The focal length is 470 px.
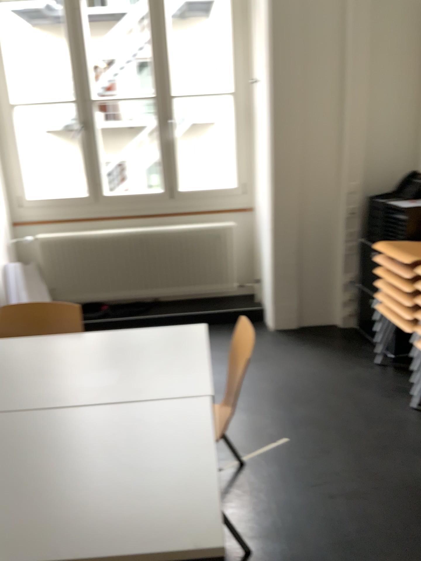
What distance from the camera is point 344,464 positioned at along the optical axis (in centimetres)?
228

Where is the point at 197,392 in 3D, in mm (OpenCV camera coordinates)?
(-42, 403, 1611)

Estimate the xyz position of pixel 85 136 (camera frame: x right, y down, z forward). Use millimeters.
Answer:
(-981, -1095, 3732)

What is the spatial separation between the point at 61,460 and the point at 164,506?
356mm

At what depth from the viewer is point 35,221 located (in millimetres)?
3904

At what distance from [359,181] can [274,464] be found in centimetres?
217

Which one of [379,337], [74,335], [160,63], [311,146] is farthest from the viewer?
[160,63]

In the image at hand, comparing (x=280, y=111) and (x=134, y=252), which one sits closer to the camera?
(x=280, y=111)

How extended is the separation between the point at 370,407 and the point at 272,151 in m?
1.84

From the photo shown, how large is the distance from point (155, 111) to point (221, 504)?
2.88 meters

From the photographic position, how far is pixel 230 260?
4.07 m

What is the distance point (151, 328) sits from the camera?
84.2 inches

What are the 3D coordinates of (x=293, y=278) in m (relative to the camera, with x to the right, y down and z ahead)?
(0.66, 0.03, 3.70)

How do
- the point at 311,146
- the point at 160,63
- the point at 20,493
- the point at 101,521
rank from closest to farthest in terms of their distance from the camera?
the point at 101,521 < the point at 20,493 < the point at 311,146 < the point at 160,63

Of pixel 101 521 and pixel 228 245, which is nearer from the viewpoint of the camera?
pixel 101 521

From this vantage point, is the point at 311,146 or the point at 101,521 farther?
the point at 311,146

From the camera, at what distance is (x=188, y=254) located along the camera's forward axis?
158 inches

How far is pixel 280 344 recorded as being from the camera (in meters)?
3.58

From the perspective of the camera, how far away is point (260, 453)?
2379 mm

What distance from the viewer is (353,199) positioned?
3.55 meters

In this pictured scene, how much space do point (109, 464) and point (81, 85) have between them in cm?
316

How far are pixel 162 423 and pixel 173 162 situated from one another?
2.80 meters

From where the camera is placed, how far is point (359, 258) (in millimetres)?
3723
